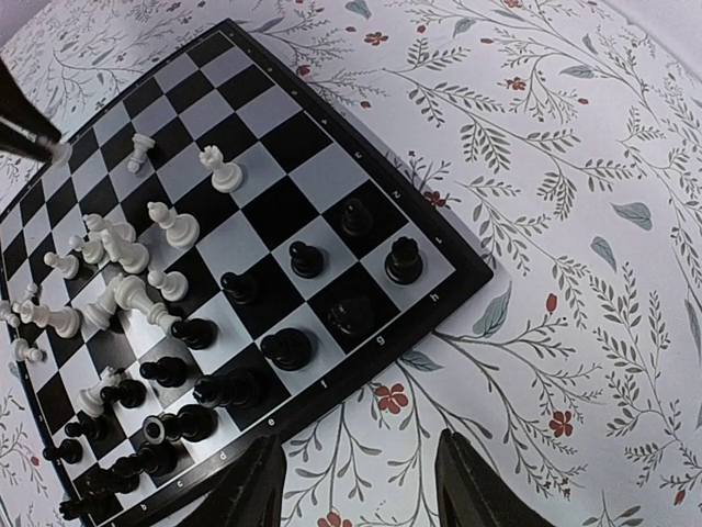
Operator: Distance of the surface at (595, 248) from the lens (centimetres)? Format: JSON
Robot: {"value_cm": 18.2}
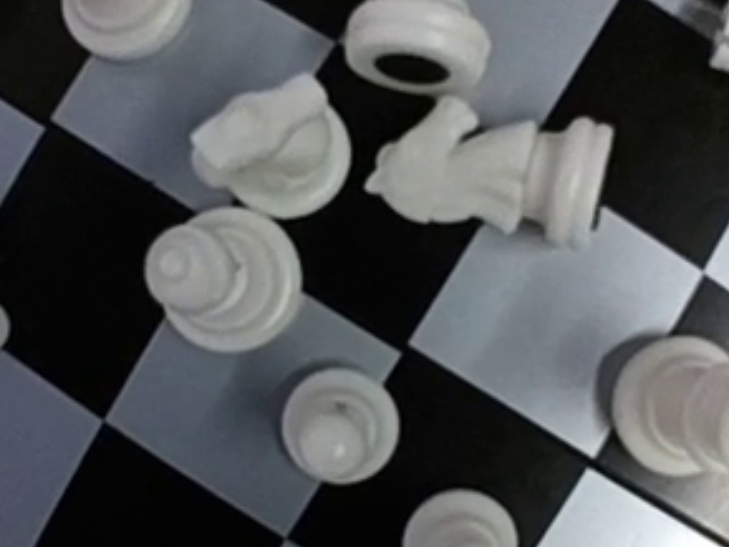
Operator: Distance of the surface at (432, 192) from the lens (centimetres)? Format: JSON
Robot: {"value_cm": 11.3}
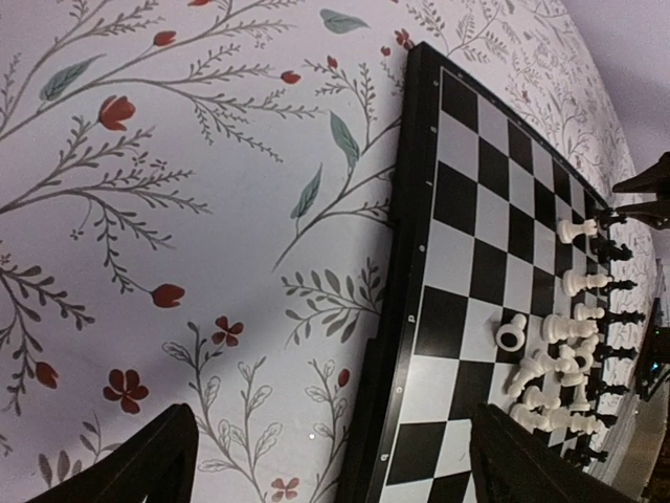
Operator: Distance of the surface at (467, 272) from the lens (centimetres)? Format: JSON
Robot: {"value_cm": 17.1}
